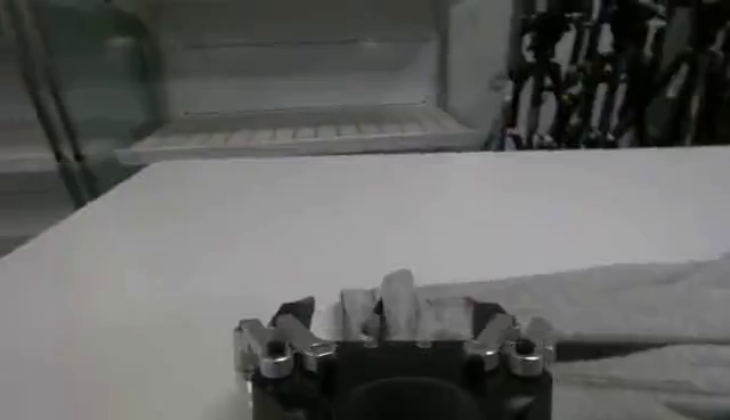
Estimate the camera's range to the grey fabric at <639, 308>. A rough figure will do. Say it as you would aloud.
Two hundred seventy-six millimetres
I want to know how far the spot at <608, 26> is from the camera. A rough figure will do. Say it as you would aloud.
One thousand one hundred forty-six millimetres
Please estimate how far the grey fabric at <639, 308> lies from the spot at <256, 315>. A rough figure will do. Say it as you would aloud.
Two hundred eighty-four millimetres
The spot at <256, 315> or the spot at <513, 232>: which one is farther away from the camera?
The spot at <513, 232>
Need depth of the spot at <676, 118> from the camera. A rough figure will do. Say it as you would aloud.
One thousand two hundred sixteen millimetres
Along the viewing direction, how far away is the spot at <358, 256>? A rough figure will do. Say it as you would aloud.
Three hundred fifty-two millimetres
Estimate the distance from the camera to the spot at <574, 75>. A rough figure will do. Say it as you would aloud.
Nine hundred ninety-two millimetres
